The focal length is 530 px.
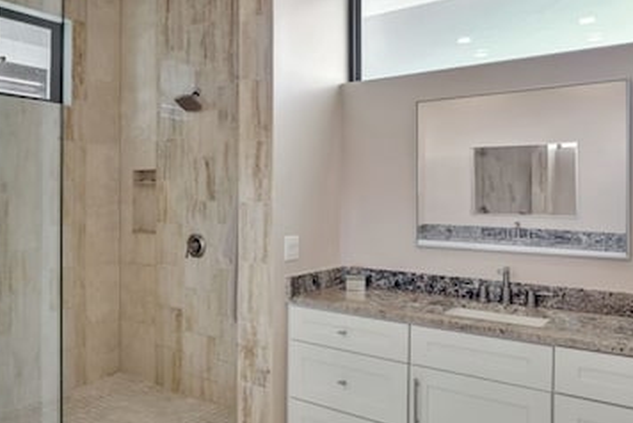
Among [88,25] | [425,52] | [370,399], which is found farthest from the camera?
[88,25]

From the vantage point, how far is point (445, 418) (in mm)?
2344

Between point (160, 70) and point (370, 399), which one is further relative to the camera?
point (160, 70)

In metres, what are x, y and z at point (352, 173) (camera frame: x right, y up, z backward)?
(0.19, 0.22, -3.17)

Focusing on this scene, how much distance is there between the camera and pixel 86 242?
12.1 ft

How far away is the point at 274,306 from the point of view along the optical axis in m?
2.65

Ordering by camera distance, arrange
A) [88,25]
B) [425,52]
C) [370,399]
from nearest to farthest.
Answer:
1. [370,399]
2. [425,52]
3. [88,25]

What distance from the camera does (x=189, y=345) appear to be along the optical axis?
12.1ft

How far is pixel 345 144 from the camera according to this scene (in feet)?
10.4

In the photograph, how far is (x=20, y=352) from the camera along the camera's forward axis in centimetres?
217

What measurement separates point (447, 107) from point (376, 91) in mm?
412

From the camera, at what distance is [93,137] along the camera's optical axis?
3.72 metres

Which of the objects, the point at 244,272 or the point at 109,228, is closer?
the point at 244,272

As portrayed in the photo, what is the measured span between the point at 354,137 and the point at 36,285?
189 cm

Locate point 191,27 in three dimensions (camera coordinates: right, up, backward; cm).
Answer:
(-88, 129, -360)

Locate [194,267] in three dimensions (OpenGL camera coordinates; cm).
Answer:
(-87, -40, -367)

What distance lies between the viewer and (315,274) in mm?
2948

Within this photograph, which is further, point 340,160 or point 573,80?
point 340,160

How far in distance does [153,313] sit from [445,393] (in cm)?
231

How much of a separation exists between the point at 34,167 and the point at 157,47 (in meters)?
1.92

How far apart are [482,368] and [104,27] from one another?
3.39 meters

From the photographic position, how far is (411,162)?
9.84 ft

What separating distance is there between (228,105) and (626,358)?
8.11 feet
